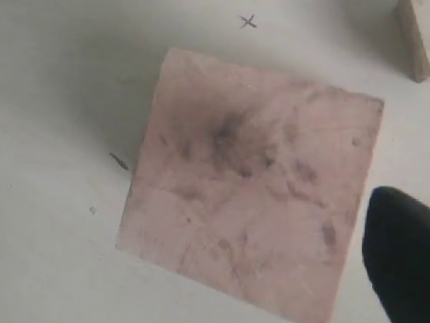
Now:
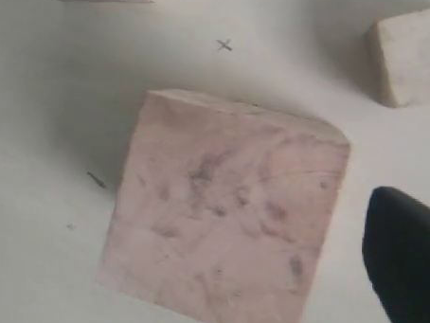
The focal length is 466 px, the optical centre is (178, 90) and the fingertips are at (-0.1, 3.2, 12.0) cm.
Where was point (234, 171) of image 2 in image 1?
[259, 129]
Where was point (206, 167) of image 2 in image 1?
[230, 124]
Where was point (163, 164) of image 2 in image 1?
[184, 122]
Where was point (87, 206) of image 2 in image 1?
[109, 187]
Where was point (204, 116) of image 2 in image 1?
[226, 70]
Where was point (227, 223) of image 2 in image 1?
[253, 184]
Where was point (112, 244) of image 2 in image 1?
[132, 207]
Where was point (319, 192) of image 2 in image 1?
[352, 151]
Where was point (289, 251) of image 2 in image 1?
[320, 216]
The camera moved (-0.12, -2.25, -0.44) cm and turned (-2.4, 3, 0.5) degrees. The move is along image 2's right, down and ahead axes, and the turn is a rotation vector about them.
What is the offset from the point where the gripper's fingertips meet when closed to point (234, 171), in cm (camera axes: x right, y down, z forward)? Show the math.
Match in image 1: (259, 129)
Lens distortion: small
Without the rotation = (259, 129) rotated by (2.4, -3, -0.5) degrees = (234, 109)
Parallax in y = 109 - 171 = -62 px
Pixels from centre = 109 - 90 = 19 px
Depth = (focal length · move down - pixels from centre · move ahead) / parallax = (466 · (-2.25) - 19 · (-0.44)) / (-62) = (-1048.5 - (-8.36)) / (-62) = -1040.14 / (-62) = 16.8 cm
Right of the camera = (x - centre x) · depth / focal length = (234 - 178) · 16.8 / 466 = 2.0 cm
Down from the camera = (y - centre y) · depth / focal length = (171 - 90) · 16.8 / 466 = 2.9 cm
From the fingertips = (right, down, depth) - fingertips = (2.0, 2.9, 16.8) - (-0.1, 3.2, 12.0) = (2.1, -0.3, 4.8) cm
Between the fingers? no
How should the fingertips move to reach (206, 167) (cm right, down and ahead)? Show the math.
Match in image 1: (230, 124)
Lens distortion: small
Without the rotation = (230, 124) rotated by (2.4, -3, -0.5) degrees = (206, 104)
Parallax in y = 104 - 167 = -63 px
Pixels from centre = 104 - 90 = 14 px
Depth = (focal length · move down - pixels from centre · move ahead) / parallax = (466 · (-2.25) - 14 · (-0.44)) / (-63) = (-1048.5 - (-6.16)) / (-63) = -1042.34 / (-63) = 16.5 cm
Right of the camera = (x - centre x) · depth / focal length = (206 - 178) · 16.5 / 466 = 1.0 cm
Down from the camera = (y - centre y) · depth / focal length = (167 - 90) · 16.5 / 466 = 2.7 cm
From the fingertips = (right, down, depth) - fingertips = (1.0, 2.7, 16.5) - (-0.1, 3.2, 12.0) = (1.1, -0.5, 4.5) cm
Between the fingers? no
